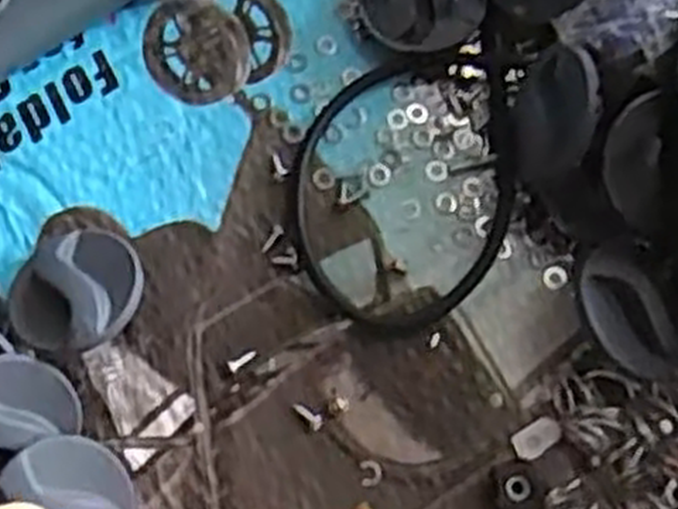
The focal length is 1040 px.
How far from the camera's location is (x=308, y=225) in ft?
1.50

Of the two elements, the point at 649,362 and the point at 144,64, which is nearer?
the point at 649,362

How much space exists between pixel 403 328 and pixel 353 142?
8.9 cm

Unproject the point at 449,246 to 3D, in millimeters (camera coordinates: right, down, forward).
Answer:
(49, -4, 461)

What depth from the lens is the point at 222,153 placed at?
1.531 feet

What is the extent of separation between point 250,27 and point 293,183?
0.270ft

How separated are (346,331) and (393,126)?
9.7 cm

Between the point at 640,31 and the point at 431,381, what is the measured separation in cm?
16.9

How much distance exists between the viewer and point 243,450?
434 mm

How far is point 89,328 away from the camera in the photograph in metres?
0.41

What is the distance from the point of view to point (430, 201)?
46.6 centimetres

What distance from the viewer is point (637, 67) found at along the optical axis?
429 millimetres

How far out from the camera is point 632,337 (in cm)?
42.7

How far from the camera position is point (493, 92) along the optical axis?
1.565ft

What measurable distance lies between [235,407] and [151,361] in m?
0.04

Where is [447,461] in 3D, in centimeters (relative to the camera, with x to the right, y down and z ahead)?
(4.4, 8.5, 43.4)

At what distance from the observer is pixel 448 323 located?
0.45m

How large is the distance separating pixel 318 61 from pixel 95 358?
169 millimetres

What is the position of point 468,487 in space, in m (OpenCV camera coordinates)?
(0.052, 0.094, 0.432)

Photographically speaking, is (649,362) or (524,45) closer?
(649,362)
